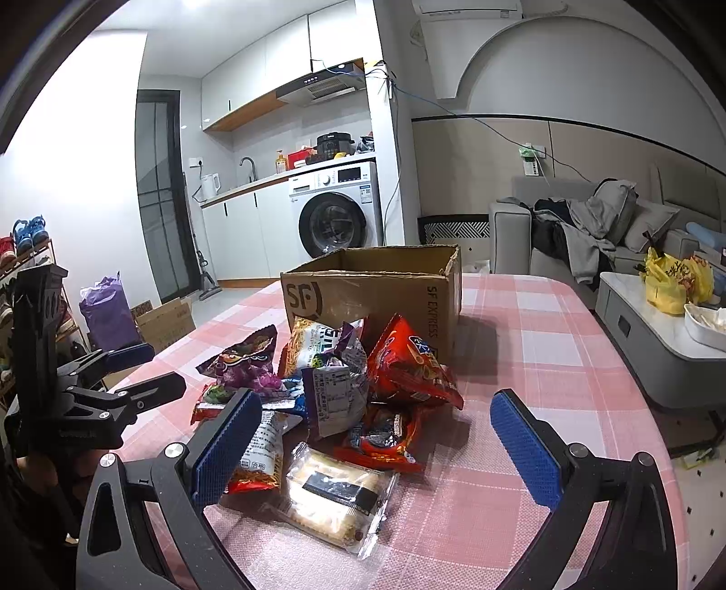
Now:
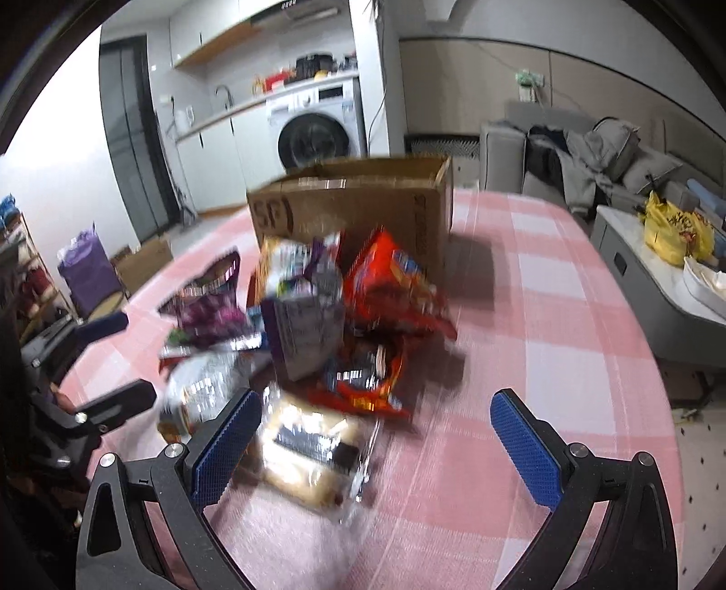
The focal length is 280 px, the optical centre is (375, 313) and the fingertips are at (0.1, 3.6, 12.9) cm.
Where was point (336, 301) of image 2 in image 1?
[361, 374]
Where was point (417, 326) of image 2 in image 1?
[430, 396]
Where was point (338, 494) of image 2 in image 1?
[358, 531]
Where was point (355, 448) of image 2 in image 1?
[375, 494]
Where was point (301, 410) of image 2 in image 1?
[328, 464]
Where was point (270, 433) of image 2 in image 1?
[299, 480]
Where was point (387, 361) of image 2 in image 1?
[403, 426]
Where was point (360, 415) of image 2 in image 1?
[380, 470]
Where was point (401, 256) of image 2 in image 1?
[416, 339]
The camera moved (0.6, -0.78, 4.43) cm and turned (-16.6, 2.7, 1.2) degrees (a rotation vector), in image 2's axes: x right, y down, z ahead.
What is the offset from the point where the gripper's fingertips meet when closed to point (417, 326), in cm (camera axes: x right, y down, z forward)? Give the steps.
Match in image 1: (430, 396)
Lens distortion: too large to triangulate
Depth ≈ 20.0 cm
Right of the camera = (x - centre x) · depth / focal length = (417 - 375) · 20.0 / 280 = 3.0 cm
Down from the camera = (y - centre y) · depth / focal length = (326 - 313) · 20.0 / 280 = 0.9 cm
Offset = (right, down, depth) - fingertips = (3.0, 0.9, 20.0) - (0.1, 3.6, 12.9) = (2.9, -2.7, 7.1) cm
Between the fingers? no
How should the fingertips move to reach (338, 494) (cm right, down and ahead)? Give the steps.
Match in image 1: (358, 531)
Lens distortion: too large to triangulate
Depth ≈ 14.9 cm
Right of the camera ≈ -2.4 cm
Down from the camera ≈ 11.5 cm
Offset = (right, down, depth) - fingertips = (-2.4, 11.5, 14.9) - (0.1, 3.6, 12.9) = (-2.5, 7.9, 2.0) cm
Between the fingers? no
